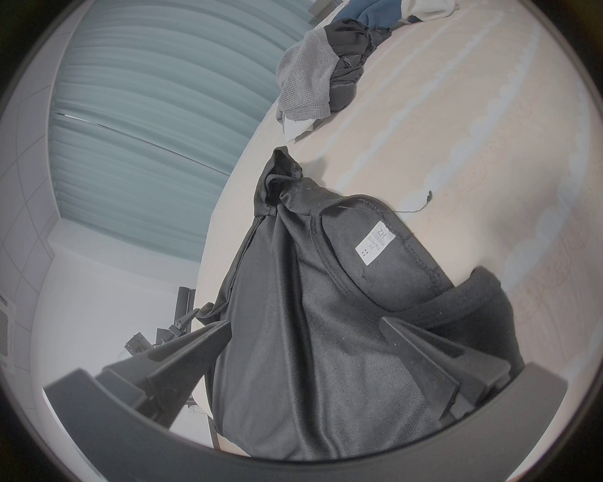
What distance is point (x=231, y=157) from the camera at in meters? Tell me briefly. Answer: Somewhere near 1.354 m.
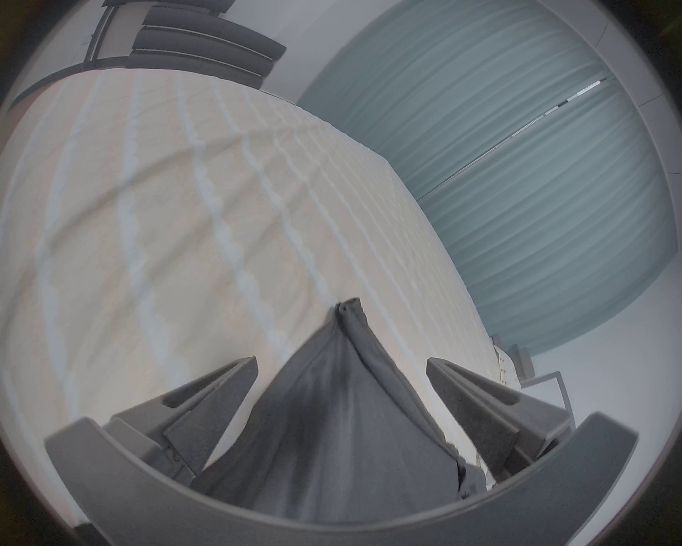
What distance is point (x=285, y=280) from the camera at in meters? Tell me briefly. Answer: Somewhere near 0.168 m.
